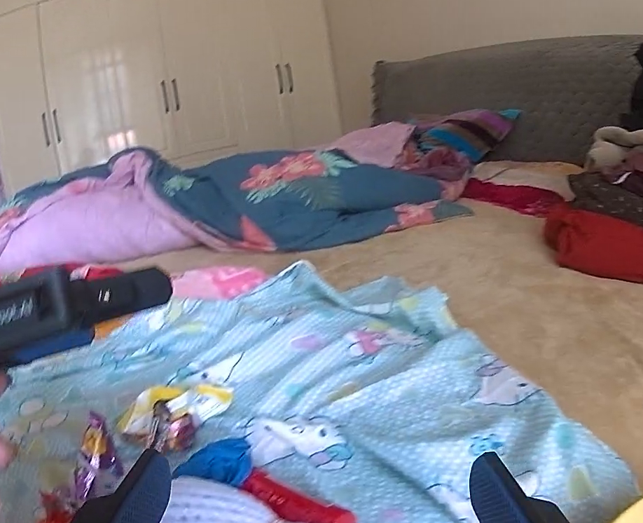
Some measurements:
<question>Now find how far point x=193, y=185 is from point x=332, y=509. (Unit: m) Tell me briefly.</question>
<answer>Straight-line distance, point x=332, y=509 to point x=193, y=185: 1.082 meters.</answer>
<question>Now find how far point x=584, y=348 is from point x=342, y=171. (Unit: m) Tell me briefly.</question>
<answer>Straight-line distance, point x=342, y=171 to point x=584, y=348: 0.732 meters.</answer>
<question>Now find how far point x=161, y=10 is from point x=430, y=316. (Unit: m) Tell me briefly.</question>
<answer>Straight-line distance, point x=430, y=316 to point x=161, y=10: 2.881 meters.</answer>
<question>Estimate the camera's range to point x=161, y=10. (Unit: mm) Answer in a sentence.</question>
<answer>Point x=161, y=10 appears at a camera distance of 2403 millimeters.</answer>
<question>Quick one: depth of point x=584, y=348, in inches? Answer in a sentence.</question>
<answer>Point x=584, y=348 sits 16.6 inches from the camera.</answer>
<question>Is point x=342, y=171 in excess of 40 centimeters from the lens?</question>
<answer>yep</answer>
